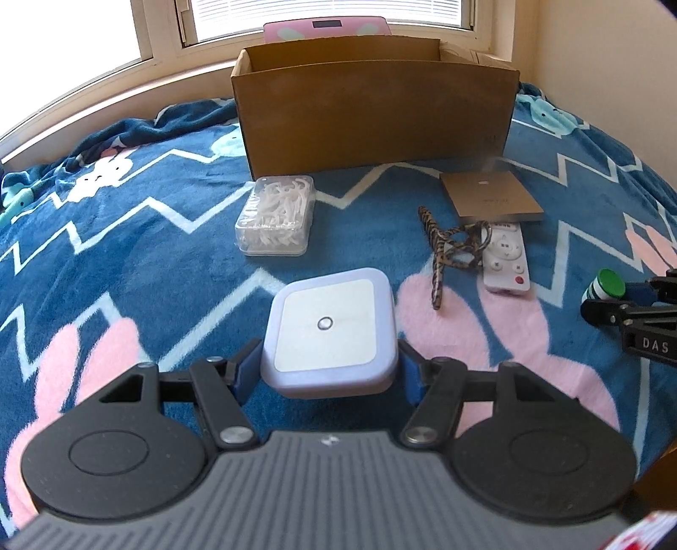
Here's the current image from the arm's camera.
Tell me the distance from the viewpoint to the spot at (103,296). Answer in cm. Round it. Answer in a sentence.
The spot at (103,296) is at a depth of 24 centimeters.
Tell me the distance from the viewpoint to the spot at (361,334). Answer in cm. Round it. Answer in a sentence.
The spot at (361,334) is at a depth of 13 centimeters.
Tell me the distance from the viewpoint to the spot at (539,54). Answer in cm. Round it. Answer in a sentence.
The spot at (539,54) is at a depth of 52 centimeters.
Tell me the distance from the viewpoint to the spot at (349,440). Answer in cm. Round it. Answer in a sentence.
The spot at (349,440) is at a depth of 6 centimeters.
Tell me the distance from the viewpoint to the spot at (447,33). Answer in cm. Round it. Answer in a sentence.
The spot at (447,33) is at a depth of 58 centimeters.
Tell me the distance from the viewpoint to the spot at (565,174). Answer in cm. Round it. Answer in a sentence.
The spot at (565,174) is at a depth of 34 centimeters.
